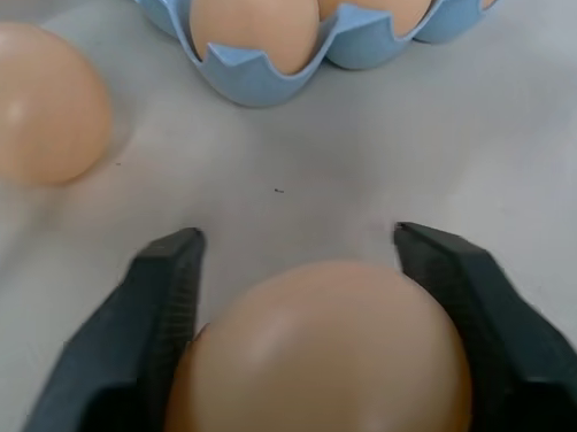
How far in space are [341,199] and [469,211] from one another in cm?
3.7

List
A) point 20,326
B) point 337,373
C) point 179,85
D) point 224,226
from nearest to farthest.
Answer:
1. point 337,373
2. point 20,326
3. point 224,226
4. point 179,85

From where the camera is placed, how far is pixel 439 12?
0.166 m

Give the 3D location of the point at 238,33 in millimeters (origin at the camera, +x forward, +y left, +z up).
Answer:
(132, 15, 53)

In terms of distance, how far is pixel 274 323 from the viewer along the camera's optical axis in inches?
2.62

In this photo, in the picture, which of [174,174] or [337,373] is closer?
[337,373]

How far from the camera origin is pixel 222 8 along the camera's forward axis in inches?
5.16

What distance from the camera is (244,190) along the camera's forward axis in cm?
13.8

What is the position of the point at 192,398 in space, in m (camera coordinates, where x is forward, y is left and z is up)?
(0.065, 0.014, -0.026)

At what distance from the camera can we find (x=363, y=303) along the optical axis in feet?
0.224

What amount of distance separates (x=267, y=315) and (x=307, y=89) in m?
0.122

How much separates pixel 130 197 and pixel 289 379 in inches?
3.57

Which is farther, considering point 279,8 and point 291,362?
point 279,8

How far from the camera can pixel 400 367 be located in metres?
0.063

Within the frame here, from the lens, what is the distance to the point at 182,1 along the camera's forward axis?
0.145m

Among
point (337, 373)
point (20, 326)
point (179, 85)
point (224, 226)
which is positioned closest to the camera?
point (337, 373)

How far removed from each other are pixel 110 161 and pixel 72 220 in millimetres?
24

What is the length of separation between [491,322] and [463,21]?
15.0 cm

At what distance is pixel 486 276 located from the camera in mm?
74

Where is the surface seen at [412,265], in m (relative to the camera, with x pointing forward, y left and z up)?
(0.104, -0.028, -0.011)

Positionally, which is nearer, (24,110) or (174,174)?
(24,110)

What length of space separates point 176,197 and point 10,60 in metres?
0.054

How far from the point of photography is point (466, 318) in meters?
0.071
